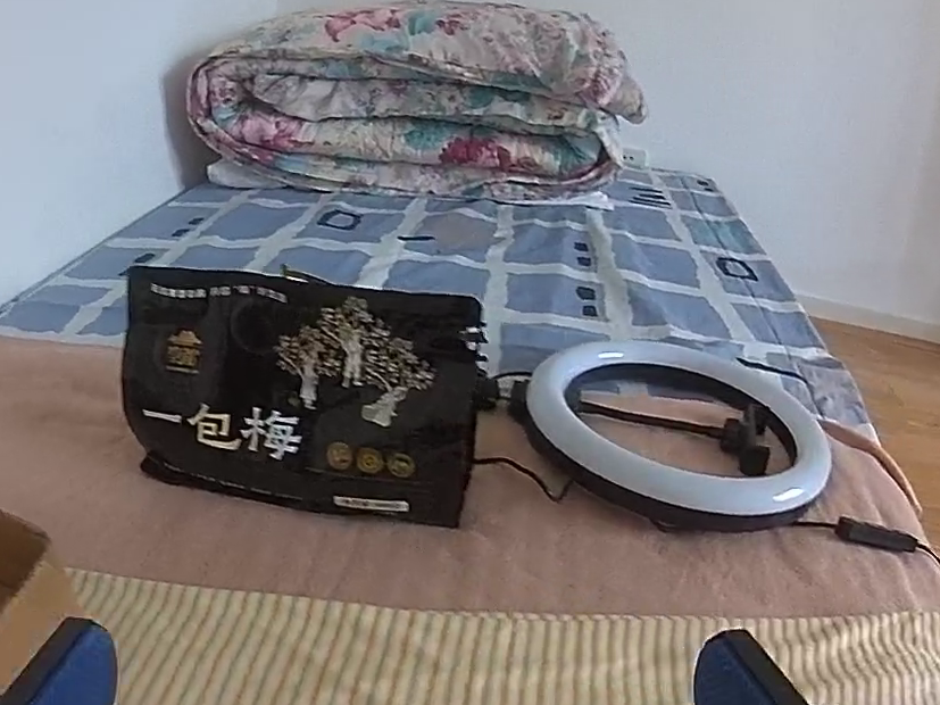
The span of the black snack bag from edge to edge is 0.147 m.
